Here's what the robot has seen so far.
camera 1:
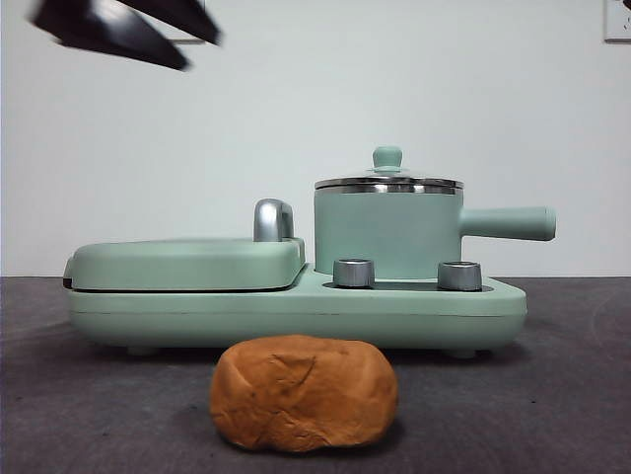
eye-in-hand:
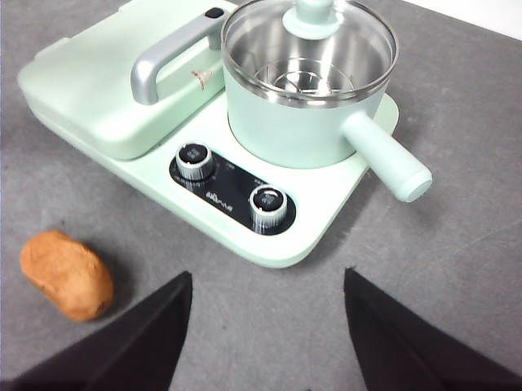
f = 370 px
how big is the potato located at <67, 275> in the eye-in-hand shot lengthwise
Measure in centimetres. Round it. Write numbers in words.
nine centimetres
